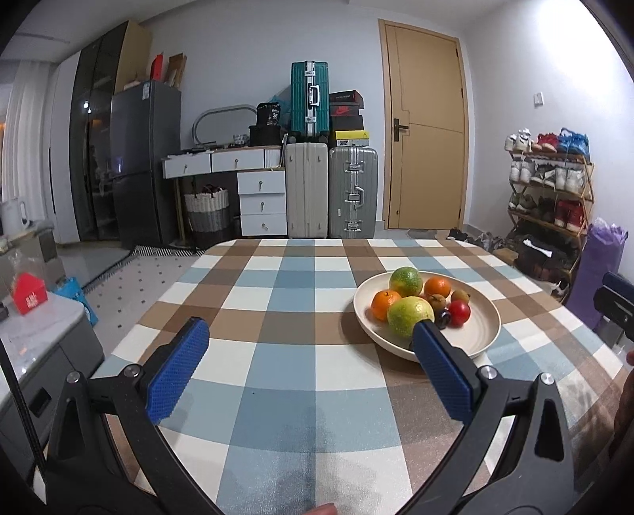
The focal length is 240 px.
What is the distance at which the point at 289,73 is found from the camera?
200.1 cm

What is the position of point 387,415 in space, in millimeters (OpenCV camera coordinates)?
(73, 157, 183)

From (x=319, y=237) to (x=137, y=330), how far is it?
1942mm

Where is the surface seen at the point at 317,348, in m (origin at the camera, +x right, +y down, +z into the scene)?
(0.009, 0.120, 0.282)

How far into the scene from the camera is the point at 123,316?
1.087 m

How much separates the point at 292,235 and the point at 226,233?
619 mm

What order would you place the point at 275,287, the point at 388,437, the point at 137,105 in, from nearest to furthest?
the point at 388,437 < the point at 275,287 < the point at 137,105

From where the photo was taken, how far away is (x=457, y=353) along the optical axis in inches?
2.98

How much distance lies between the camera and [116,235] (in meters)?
1.949

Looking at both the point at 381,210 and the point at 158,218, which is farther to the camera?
the point at 381,210

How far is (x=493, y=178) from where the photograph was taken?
83.34 inches

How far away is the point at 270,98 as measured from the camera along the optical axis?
207.8 cm

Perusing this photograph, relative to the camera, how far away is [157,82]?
1433 millimetres

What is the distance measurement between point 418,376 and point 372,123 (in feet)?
8.935

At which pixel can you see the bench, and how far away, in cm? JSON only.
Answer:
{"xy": [277, 301], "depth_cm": 38.6}

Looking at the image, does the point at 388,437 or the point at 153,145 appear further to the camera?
the point at 153,145

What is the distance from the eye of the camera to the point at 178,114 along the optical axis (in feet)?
6.342

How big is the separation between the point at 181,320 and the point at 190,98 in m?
2.581
